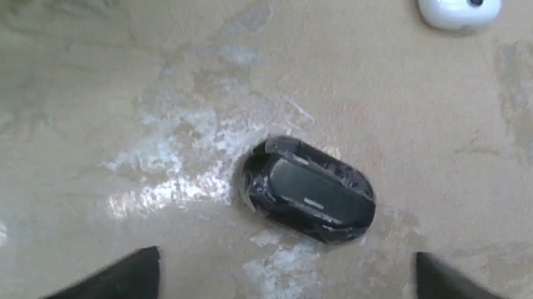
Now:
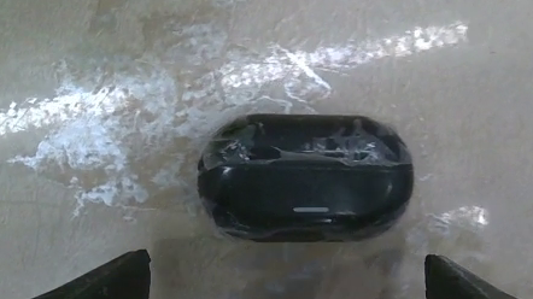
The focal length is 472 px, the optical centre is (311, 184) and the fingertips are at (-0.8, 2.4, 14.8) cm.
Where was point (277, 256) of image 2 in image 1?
[290, 235]
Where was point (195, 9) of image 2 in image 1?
[228, 68]
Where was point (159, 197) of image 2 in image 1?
[205, 191]
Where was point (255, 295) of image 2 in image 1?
[273, 263]
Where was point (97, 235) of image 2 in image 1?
[159, 220]
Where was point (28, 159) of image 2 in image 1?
[110, 164]
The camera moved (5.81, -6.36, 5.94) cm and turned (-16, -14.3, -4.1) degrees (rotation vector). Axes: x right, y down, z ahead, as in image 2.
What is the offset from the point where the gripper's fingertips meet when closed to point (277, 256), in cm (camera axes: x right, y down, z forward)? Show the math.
Same point in image 1: (290, 235)
Lens distortion: small
Corrected for the turn = (290, 235) rotated by (16, 14.3, 4.1) degrees = (411, 104)
Parallax in y = 104 - 256 = -152 px
Pixels from centre = 104 - 184 = -80 px
Depth = (focal length × move down - pixels from centre × move ahead) / parallax = (472 × (-6.36) - (-80) × 5.94) / (-152) = (-3001.92 - (-475.2)) / (-152) = -2526.72 / (-152) = 16.6 cm
Right of the camera = (x - centre x) × depth / focal length = (277 - 311) × 16.6 / 472 = -1.2 cm
Down from the camera = (y - centre y) × depth / focal length = (256 - 184) × 16.6 / 472 = 2.5 cm
From the fingertips = (right, down, depth) - fingertips = (-1.2, 2.5, 16.6) - (-0.8, 2.4, 14.8) = (-0.4, 0.1, 1.8) cm
Would closing now pinch that exact spot? maybe
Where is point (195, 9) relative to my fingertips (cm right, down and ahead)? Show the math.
Same point in image 1: (228, 68)
Lens distortion: small
Corrected for the turn = (228, 68) rotated by (16, 14.3, 4.1) degrees = (359, -87)
Parallax in x = 359 - 195 = 164 px
Pixels from centre = 359 - 311 = 48 px
Depth = (focal length × move right - pixels from centre × move ahead) / parallax = (472 × 5.81 - 48 × 5.94) / 164 = (2742.32 - 285.12) / 164 = 2457.2 / 164 = 15.0 cm
Right of the camera = (x - centre x) × depth / focal length = (195 - 311) × 15.0 / 472 = -3.7 cm
Down from the camera = (y - centre y) × depth / focal length = (9 - 184) × 15.0 / 472 = -5.6 cm
From the fingertips = (right, down, depth) - fingertips = (-3.7, -5.6, 15.0) - (-0.8, 2.4, 14.8) = (-2.9, -8.0, 0.2) cm
Would closing now pinch that exact spot? no
